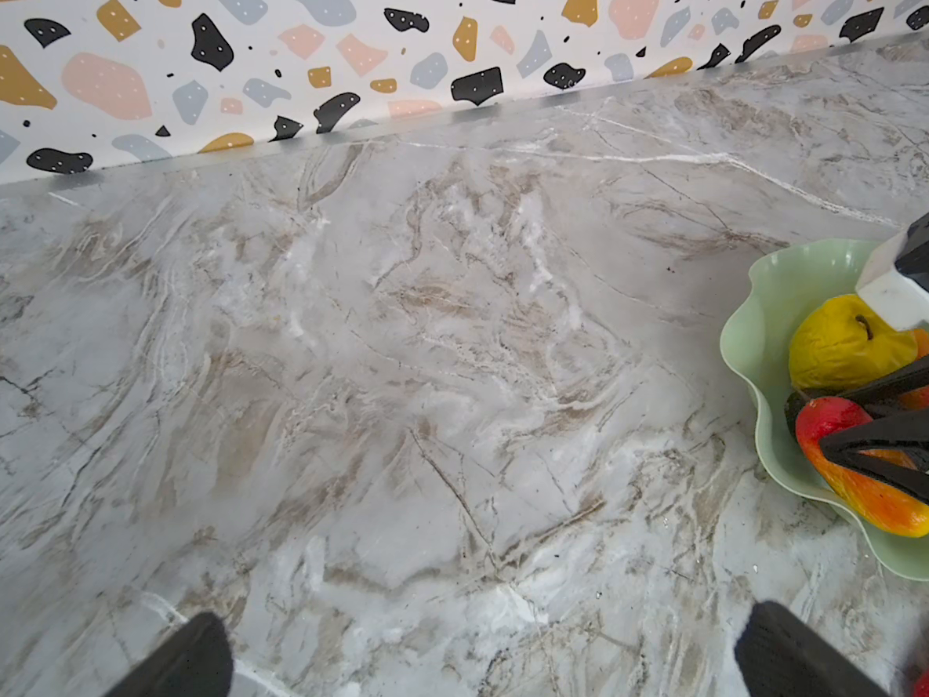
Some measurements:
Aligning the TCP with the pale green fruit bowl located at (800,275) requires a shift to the right.
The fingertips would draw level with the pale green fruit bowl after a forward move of 29.9 cm.
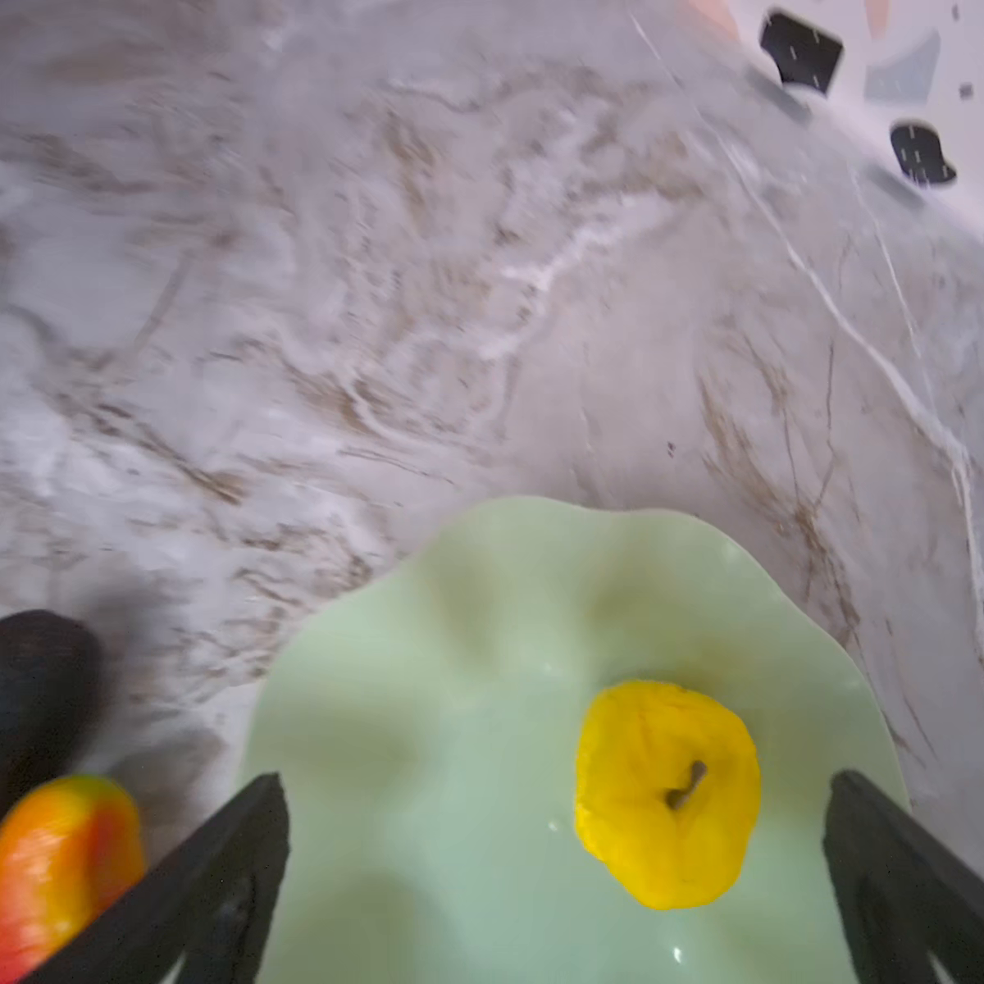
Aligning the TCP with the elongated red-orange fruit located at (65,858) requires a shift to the left.
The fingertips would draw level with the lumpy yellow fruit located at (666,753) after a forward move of 5.8 cm.
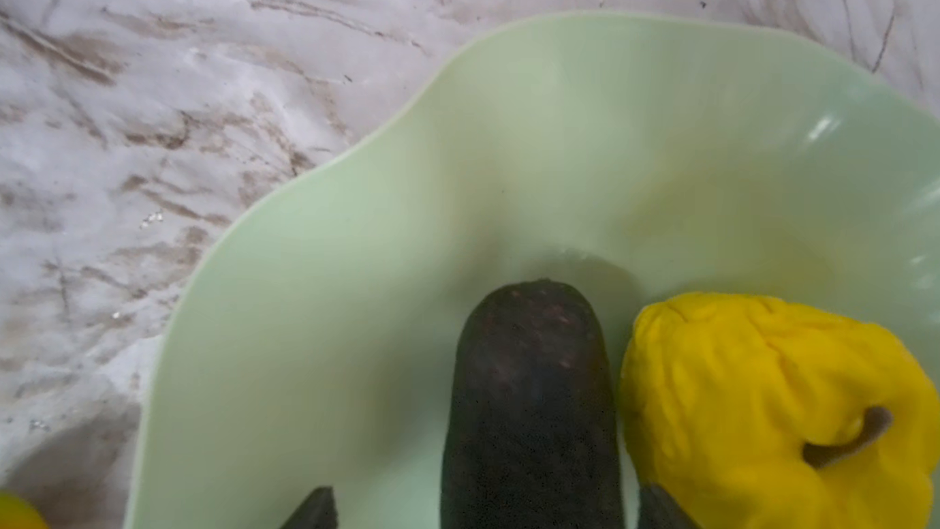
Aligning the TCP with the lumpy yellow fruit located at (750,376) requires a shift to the right.
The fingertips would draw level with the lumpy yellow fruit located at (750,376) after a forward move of 1.2 cm.
